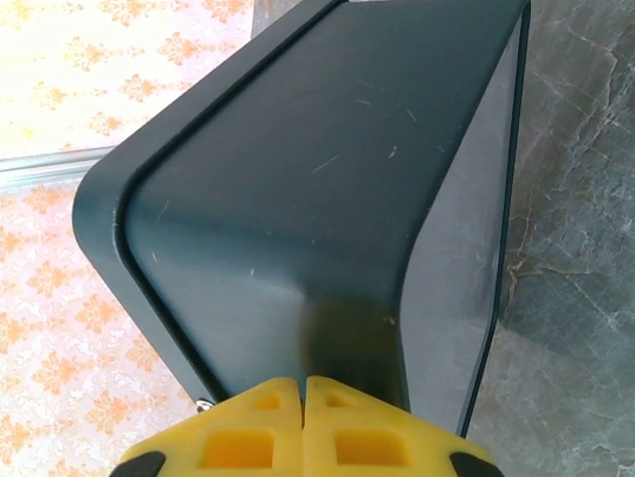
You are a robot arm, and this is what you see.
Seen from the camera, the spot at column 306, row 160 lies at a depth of 94 mm.
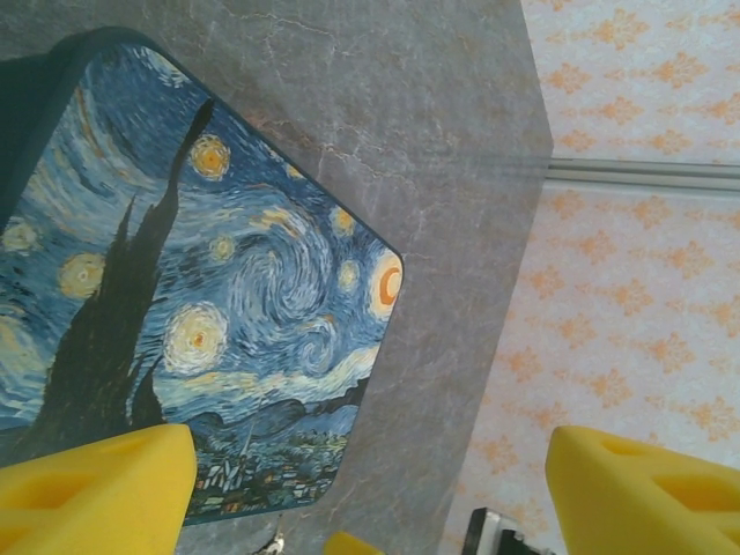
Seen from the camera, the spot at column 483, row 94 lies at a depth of 471 mm.
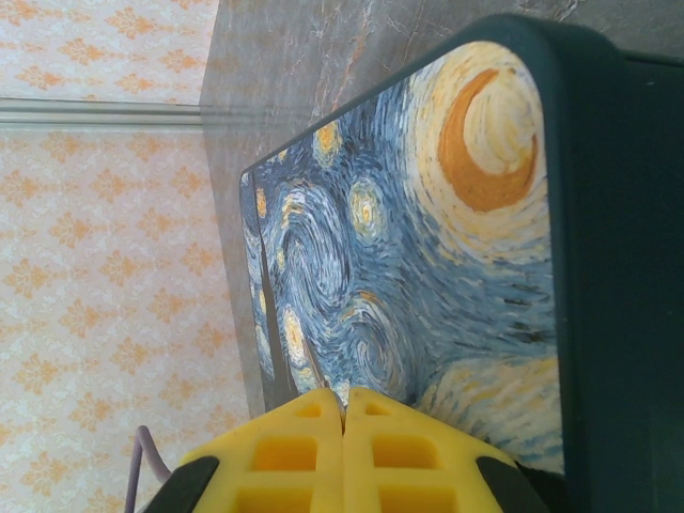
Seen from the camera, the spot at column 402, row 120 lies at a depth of 81 mm.
